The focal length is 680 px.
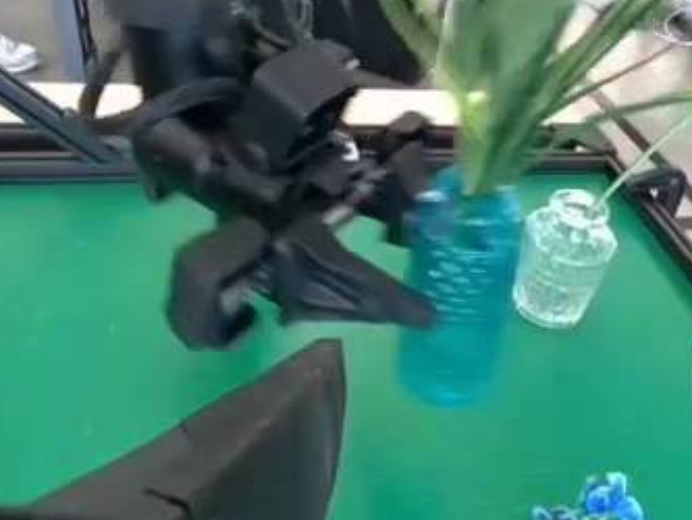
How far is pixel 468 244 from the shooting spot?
0.300 metres

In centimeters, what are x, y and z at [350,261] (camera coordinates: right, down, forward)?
(0.3, 0.0, 32.6)

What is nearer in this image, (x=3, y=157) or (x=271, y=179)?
(x=271, y=179)

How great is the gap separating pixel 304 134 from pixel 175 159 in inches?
3.33

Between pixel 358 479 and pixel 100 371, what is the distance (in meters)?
0.190

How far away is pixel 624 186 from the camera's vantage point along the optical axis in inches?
27.12

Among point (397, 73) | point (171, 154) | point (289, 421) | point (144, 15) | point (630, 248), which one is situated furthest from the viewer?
point (397, 73)

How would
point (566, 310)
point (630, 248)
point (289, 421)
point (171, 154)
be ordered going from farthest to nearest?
point (630, 248), point (566, 310), point (171, 154), point (289, 421)

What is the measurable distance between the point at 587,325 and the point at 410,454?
7.96 inches

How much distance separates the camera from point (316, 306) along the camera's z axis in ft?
1.103

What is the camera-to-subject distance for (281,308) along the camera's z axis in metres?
0.341

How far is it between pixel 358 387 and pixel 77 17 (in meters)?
1.819

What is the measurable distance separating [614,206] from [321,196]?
43.6cm

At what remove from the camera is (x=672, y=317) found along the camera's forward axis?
55.7cm

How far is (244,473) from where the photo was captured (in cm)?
6.9

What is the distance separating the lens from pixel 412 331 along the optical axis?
1.107ft

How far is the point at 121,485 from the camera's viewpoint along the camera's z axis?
0.213ft

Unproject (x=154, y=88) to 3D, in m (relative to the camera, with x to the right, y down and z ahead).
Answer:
(-0.097, -0.089, 0.368)

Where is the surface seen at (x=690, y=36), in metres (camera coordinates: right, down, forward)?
(1.956, -1.277, 3.560)

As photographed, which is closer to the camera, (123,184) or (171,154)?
(171,154)

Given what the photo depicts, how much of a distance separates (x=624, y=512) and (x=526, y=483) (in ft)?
0.282

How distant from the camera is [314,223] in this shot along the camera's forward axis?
334mm

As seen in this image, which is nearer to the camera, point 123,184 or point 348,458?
point 348,458
